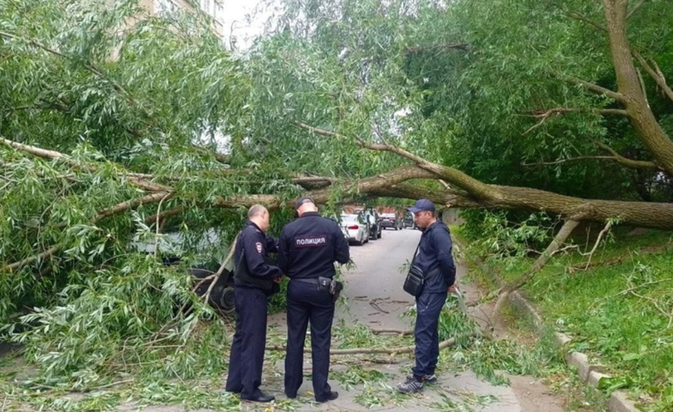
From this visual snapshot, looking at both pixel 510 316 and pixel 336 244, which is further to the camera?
pixel 510 316

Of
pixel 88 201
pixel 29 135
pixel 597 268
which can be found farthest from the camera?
pixel 597 268

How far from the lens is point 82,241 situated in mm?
6574

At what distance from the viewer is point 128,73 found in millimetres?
8328

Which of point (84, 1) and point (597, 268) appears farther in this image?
point (597, 268)

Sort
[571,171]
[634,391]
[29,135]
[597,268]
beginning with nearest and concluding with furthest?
1. [634,391]
2. [29,135]
3. [597,268]
4. [571,171]

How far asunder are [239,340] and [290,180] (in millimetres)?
2930

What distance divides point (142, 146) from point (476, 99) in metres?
6.45

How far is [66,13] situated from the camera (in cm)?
855

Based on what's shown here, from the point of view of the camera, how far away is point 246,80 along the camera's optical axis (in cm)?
762

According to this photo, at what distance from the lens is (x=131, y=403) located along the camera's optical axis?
5492 mm

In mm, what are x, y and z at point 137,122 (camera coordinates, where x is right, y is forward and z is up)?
(-2529, 8469, 1058)

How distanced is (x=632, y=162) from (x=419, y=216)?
659 centimetres

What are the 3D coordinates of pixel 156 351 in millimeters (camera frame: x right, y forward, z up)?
(-1719, 6395, -1390)

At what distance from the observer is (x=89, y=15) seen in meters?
8.17

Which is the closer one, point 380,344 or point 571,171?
point 380,344

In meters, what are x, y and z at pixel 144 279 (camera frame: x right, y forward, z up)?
(-1.86, 6.47, -0.71)

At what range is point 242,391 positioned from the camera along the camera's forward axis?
18.5 ft

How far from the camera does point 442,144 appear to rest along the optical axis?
9.61m

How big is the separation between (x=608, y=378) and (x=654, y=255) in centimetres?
543

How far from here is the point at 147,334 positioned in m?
6.55

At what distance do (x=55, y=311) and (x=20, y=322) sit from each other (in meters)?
0.74

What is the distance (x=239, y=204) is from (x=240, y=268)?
246 cm
